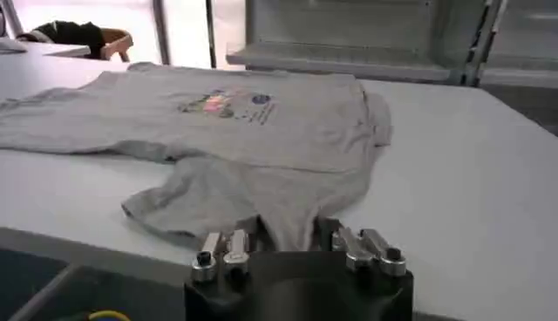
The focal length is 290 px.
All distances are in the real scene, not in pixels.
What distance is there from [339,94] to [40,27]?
6.670 feet

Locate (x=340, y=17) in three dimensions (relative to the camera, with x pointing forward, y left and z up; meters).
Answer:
(1.405, -0.284, 0.724)

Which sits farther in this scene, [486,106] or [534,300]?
[486,106]

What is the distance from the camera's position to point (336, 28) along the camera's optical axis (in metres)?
1.433

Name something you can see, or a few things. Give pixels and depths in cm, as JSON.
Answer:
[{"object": "shirt", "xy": [261, 140], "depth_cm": 36.3}]

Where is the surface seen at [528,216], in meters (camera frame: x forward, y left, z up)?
(0.242, -0.209, -0.043)

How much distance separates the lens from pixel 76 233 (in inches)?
8.63

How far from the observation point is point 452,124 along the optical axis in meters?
0.422

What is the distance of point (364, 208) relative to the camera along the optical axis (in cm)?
25.0

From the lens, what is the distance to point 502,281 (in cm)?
18.6

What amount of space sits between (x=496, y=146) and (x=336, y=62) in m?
0.886

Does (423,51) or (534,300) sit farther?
(423,51)

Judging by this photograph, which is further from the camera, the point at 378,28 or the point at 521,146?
the point at 378,28

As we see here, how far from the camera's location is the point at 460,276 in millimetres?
189

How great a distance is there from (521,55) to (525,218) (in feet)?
4.746

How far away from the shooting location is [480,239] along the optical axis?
21.9 cm

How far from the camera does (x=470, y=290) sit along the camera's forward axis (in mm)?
180

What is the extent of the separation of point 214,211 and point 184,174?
64 millimetres
